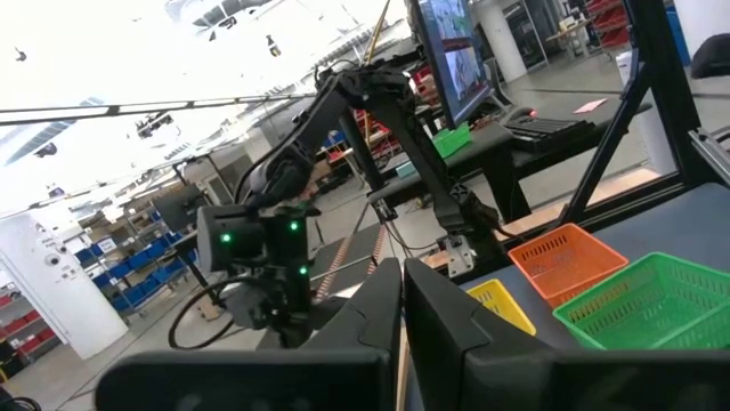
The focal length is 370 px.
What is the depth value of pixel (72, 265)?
4.22 meters
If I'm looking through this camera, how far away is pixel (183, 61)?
3.87 meters
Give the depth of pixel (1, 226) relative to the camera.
3.77 meters
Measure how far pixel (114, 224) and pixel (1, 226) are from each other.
0.98 meters
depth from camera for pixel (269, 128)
4.74 meters
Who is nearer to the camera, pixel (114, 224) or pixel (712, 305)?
pixel (712, 305)
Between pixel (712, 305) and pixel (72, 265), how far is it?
5.41 meters
